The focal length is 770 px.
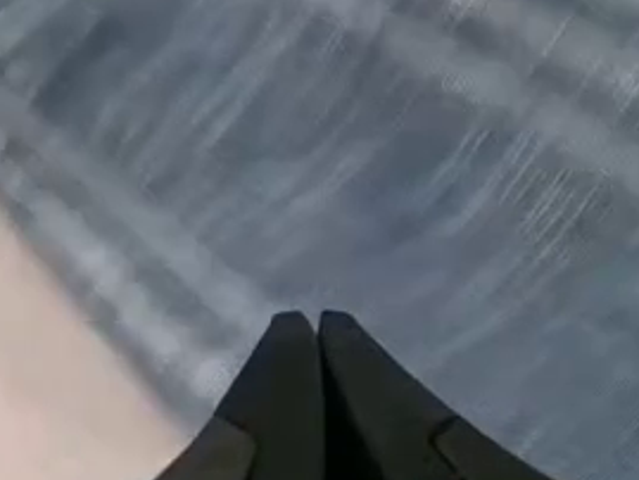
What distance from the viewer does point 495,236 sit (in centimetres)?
17.7

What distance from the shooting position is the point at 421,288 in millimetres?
176

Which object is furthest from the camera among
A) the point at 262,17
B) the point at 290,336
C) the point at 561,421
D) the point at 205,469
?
the point at 262,17

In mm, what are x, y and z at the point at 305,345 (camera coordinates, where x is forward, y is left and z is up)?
(93, 2, -13)

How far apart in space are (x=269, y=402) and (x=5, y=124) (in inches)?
8.56

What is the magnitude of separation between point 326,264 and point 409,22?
7.4 cm

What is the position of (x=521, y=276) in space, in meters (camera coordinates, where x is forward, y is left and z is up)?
(0.169, -0.042, -0.008)

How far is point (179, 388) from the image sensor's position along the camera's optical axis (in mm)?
183

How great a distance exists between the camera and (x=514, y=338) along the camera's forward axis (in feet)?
0.535

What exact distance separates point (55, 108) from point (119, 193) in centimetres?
5.2

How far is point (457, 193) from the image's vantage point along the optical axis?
0.607ft

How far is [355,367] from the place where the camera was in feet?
0.285

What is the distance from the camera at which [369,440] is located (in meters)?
0.072

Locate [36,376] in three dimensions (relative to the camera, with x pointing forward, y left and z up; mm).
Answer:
(202, 76, -37)

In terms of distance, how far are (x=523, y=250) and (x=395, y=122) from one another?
50 mm

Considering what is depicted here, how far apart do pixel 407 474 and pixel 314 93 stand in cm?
16.1

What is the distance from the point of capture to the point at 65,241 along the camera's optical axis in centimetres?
22.2

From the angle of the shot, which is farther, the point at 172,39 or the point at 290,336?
the point at 172,39

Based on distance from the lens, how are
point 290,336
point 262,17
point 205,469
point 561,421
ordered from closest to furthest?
1. point 205,469
2. point 290,336
3. point 561,421
4. point 262,17

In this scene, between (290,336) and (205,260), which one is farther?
(205,260)

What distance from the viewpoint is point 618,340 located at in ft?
0.511

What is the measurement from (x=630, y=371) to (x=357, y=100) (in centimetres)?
9.7
